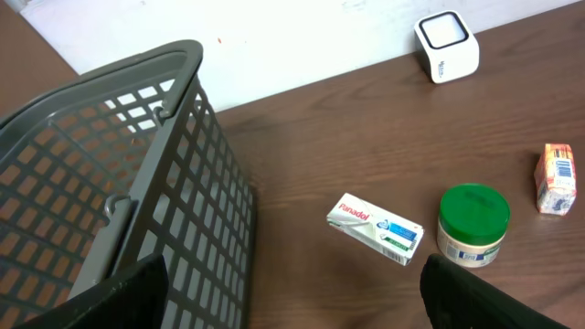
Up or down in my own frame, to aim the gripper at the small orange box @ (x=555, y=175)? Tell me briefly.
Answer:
Shift down.
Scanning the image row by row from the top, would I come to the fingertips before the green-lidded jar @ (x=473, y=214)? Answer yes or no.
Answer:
No.
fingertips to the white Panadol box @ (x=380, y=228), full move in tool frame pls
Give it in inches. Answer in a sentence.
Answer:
Move 4.4 in to the right, 6.8 in down and 9.4 in forward.
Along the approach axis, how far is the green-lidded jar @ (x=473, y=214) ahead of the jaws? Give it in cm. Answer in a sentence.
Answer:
The remaining forward travel before the fingers are even with the green-lidded jar @ (x=473, y=214) is 18.3 cm.
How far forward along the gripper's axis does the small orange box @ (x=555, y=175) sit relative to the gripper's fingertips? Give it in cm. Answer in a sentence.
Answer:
The approach-axis offset between the TCP and the small orange box @ (x=555, y=175) is 23.1 cm.
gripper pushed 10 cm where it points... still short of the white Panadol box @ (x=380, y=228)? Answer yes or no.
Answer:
Yes
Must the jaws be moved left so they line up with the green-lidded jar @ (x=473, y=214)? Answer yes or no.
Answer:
No
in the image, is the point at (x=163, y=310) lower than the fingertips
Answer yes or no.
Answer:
Yes.
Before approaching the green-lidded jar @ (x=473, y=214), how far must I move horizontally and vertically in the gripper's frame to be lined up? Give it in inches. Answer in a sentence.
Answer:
The gripper should go 7.4 in to the right and 4.3 in down.
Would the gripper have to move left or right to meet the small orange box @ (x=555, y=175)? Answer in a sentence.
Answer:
With the gripper as reference, the small orange box @ (x=555, y=175) sits to the right.
